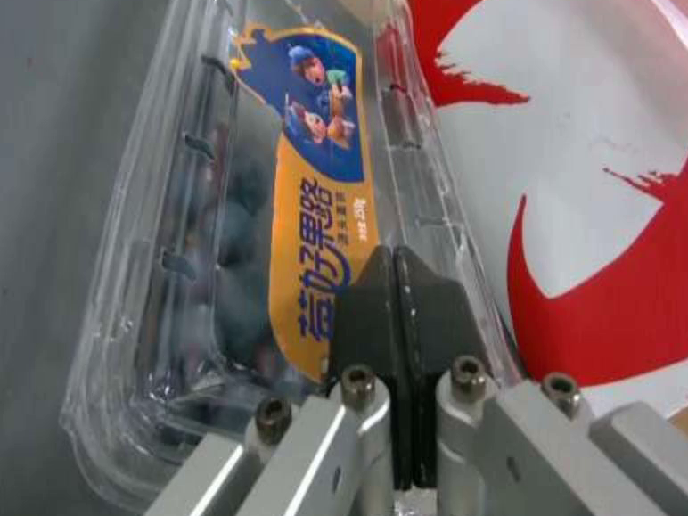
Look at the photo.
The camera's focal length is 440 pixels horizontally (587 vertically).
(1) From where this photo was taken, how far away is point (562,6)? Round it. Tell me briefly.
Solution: The distance between the lens and point (562,6) is 25 cm.
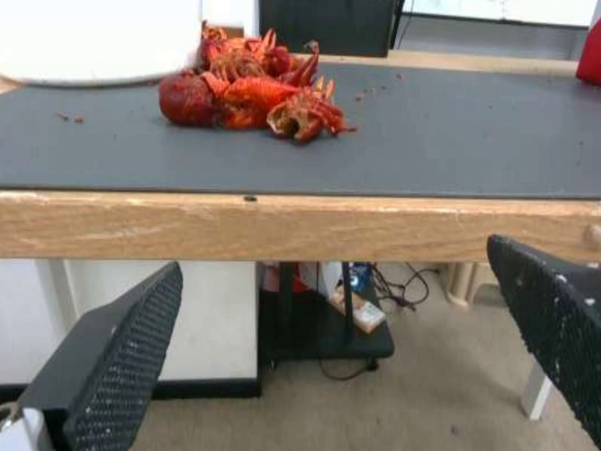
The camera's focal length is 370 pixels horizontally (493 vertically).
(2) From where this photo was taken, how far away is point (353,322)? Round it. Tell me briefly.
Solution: The distance between the lens and point (353,322) is 121 cm.
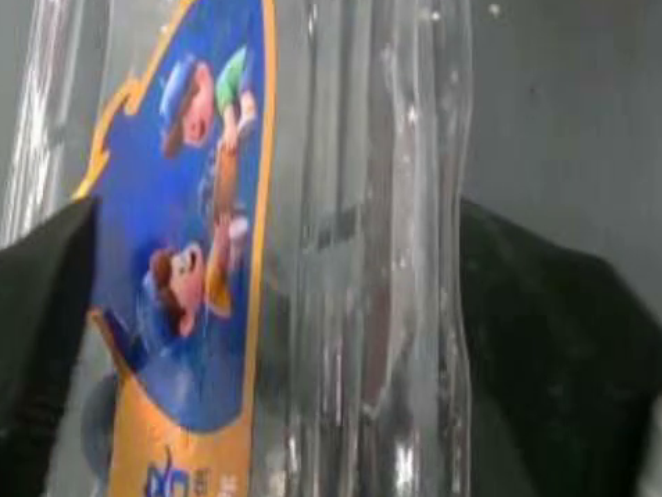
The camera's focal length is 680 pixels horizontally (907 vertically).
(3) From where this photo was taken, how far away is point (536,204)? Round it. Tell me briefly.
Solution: The distance between the lens and point (536,204) is 13 cm.
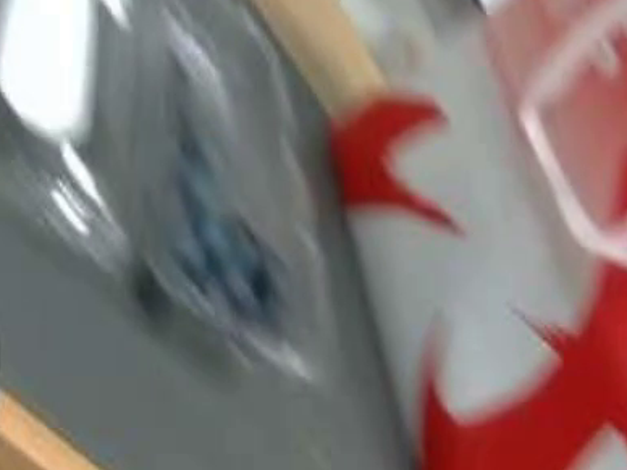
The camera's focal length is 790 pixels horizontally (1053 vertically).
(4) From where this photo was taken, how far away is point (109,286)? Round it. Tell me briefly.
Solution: The distance between the lens and point (109,286) is 32 cm.
